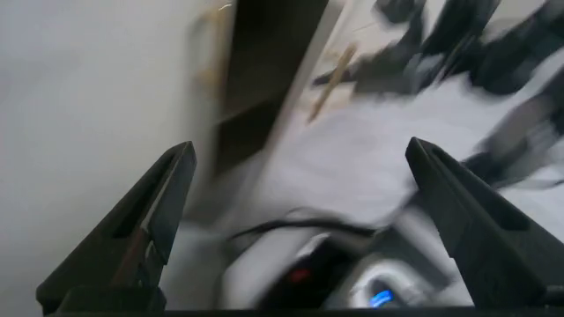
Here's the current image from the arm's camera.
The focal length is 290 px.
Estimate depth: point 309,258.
Close to 696 mm.
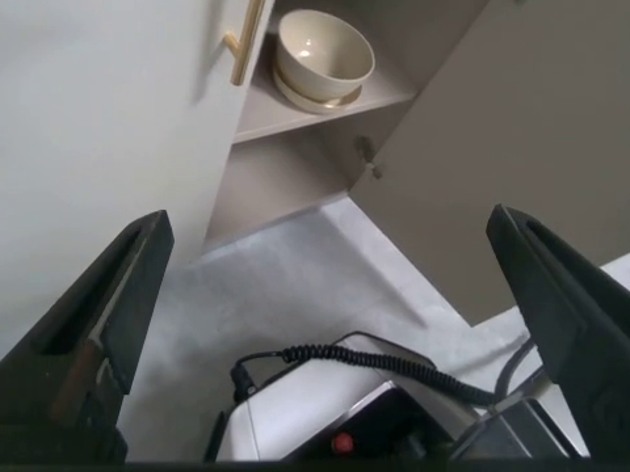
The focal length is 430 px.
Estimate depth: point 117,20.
Close to 305 mm.
